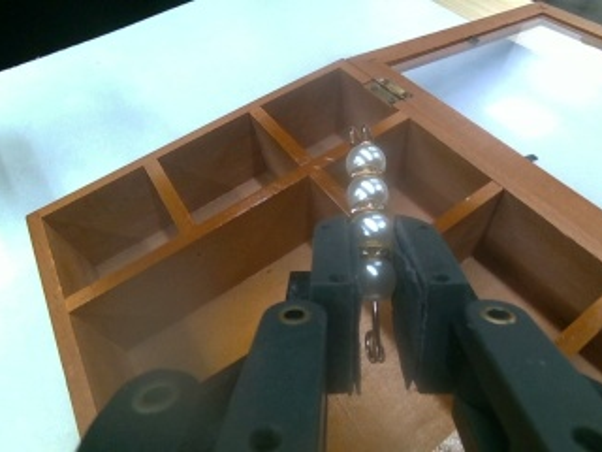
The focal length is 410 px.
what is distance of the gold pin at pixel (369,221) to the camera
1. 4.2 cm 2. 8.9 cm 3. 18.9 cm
2
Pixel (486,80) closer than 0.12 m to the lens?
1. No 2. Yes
1
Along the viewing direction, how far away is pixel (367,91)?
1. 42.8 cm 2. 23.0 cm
2
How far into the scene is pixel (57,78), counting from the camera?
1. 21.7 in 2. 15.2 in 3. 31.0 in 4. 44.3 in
2
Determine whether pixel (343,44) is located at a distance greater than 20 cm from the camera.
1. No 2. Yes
2
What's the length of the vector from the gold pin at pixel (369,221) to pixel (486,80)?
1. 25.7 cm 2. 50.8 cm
1
